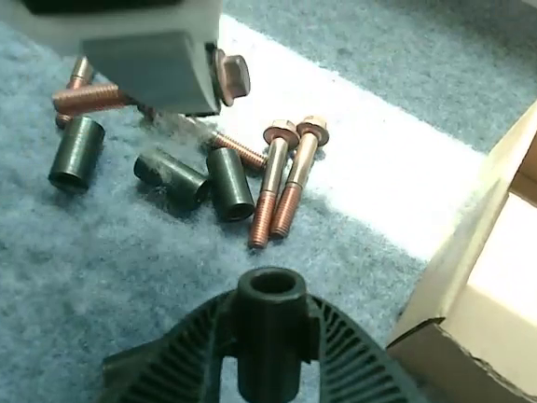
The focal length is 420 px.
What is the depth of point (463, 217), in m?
0.209
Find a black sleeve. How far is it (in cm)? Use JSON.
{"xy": [268, 335], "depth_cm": 10.9}
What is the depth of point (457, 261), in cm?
16.6
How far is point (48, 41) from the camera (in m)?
0.095
